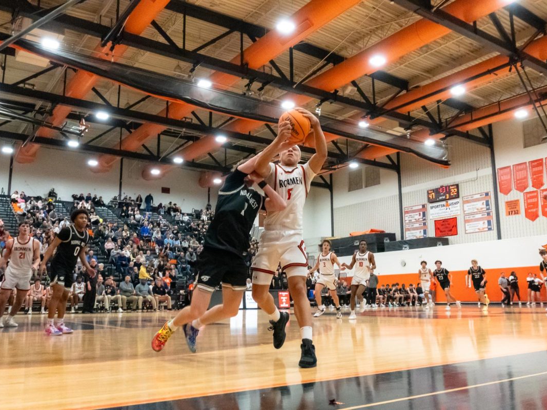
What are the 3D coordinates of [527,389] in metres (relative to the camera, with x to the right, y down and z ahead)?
(1.37, 0.99, 2.52)

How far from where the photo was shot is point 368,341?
18.4 feet

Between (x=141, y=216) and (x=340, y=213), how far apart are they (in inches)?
505

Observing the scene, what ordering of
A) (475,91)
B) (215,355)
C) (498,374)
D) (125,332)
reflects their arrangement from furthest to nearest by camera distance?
(475,91)
(125,332)
(215,355)
(498,374)

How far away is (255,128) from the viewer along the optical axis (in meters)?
21.4

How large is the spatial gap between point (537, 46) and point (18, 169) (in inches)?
996

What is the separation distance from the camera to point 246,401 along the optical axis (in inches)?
95.3

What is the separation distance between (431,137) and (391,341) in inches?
717

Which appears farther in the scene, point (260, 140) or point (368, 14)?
point (260, 140)

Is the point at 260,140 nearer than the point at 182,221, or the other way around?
the point at 260,140

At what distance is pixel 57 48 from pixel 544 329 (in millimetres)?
10756

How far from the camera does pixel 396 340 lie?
5701mm

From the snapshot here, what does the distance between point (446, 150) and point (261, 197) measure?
19.2 metres

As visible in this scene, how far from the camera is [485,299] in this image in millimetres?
17339

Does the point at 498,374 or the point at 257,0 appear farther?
the point at 257,0

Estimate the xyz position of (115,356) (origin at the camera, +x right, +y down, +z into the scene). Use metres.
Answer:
(-1.49, 1.43, 4.52)

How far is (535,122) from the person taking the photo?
2210cm

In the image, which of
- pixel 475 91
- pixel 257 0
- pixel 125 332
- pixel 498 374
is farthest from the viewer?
pixel 475 91

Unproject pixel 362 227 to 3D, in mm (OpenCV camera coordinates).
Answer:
(5622, 1445, 30013)

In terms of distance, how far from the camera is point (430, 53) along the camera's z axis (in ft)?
54.8

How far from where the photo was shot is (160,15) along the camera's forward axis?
1428cm

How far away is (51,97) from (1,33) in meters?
5.62

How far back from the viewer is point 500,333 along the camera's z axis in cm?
618
